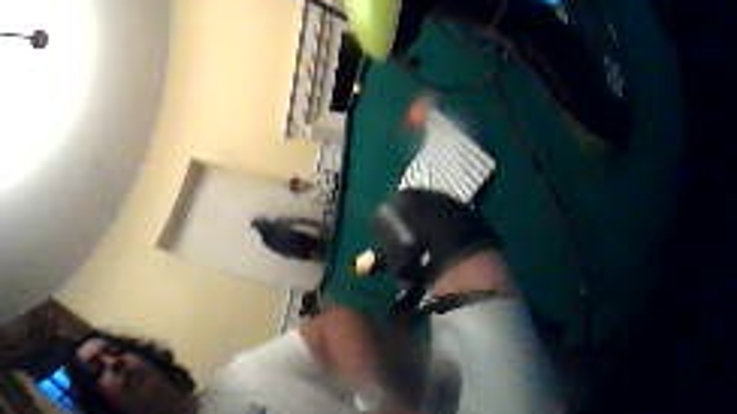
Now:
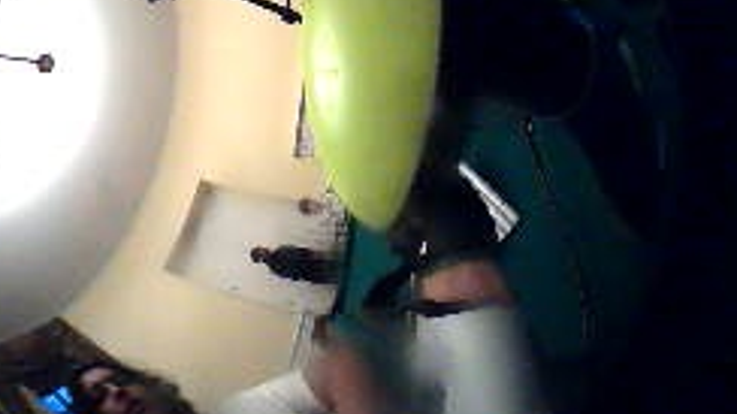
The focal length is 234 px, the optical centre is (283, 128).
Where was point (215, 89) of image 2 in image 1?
[209, 67]
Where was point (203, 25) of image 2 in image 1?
[198, 3]
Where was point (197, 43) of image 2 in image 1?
[192, 21]
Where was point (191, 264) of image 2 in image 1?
[184, 241]
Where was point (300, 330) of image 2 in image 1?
[290, 308]
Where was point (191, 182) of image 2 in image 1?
[183, 160]
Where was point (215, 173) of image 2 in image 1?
[207, 152]
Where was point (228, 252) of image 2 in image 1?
[220, 229]
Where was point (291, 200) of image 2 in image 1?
[281, 179]
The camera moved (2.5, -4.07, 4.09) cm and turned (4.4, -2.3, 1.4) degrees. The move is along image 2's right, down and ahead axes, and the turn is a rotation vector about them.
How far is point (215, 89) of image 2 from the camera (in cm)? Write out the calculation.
In image 1: (209, 67)
Lens distortion: small
Corrected for the turn = (209, 67) rotated by (-4.4, 2.3, -1.4) degrees = (219, 88)
Parallax in x = 219 - 215 = 4 px, too small to triangulate
Depth: about 352.3 cm
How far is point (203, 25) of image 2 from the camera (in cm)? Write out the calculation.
In image 1: (198, 3)
Lens distortion: too large to triangulate
Depth: about 349.8 cm
